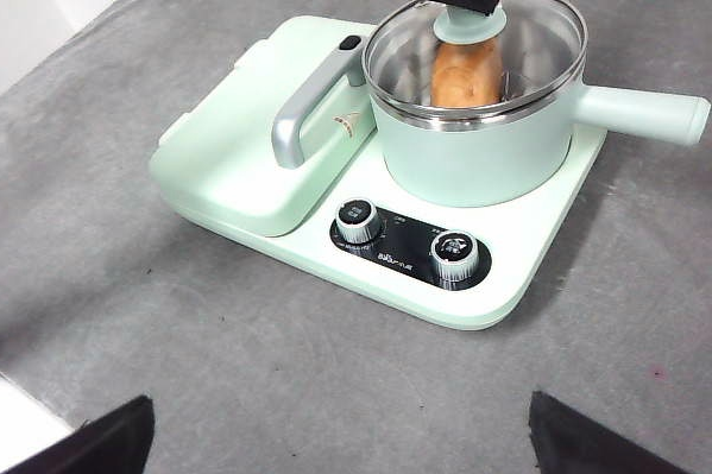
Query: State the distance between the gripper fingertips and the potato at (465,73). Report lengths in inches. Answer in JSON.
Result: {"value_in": 13.0}
